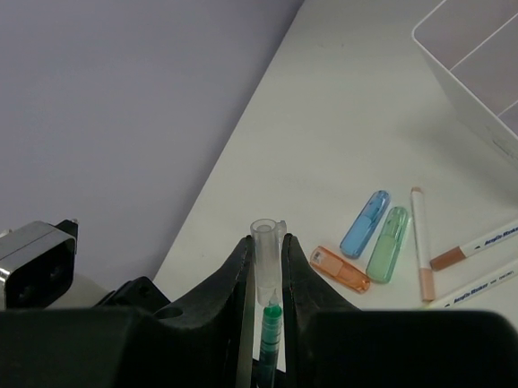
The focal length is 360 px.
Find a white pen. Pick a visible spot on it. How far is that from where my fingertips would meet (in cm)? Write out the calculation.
Where the fingertips would meet: at (270, 245), depth ≈ 14.9 cm
White pen: at (418, 199), depth ≈ 38.2 cm
Forward = object depth − fingertip depth = 38.2 − 14.9 = 23.3 cm
Right of the fingertips ≈ 15.1 cm
Down from the fingertips ≈ -2.0 cm
Total distance = √(forward² + right² + down²) = √(23.3² + 15.1² + (-2.0)²) = 27.8 cm
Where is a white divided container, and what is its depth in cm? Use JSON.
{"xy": [493, 42], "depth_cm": 28.1}
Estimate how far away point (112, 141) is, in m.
0.593
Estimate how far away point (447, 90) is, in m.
0.340
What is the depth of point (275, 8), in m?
0.721
